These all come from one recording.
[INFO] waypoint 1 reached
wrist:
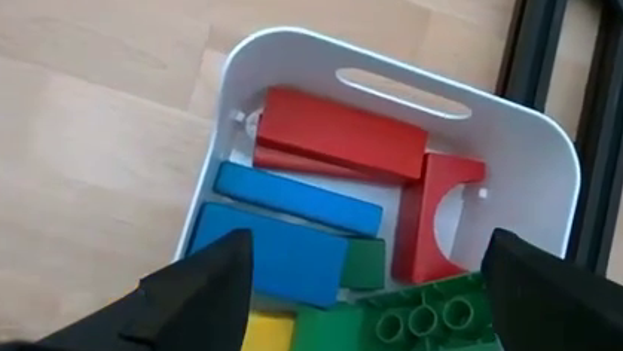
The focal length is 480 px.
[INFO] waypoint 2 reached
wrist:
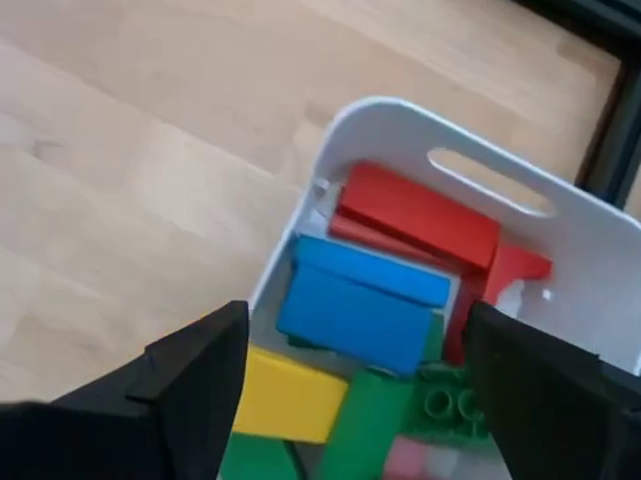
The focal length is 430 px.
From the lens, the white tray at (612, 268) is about 0.176 m away.
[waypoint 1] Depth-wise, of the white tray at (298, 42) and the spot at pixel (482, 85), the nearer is the white tray at (298, 42).
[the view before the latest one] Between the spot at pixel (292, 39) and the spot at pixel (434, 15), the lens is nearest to the spot at pixel (292, 39).
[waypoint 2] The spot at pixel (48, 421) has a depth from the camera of 0.038 m.
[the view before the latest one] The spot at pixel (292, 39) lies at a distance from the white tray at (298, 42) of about 0.003 m.
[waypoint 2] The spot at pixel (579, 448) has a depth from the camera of 0.066 m.
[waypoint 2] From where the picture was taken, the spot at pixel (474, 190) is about 0.189 m away.
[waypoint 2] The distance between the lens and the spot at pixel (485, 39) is 0.249 m.
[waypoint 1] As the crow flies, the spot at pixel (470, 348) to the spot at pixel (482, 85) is 0.142 m.
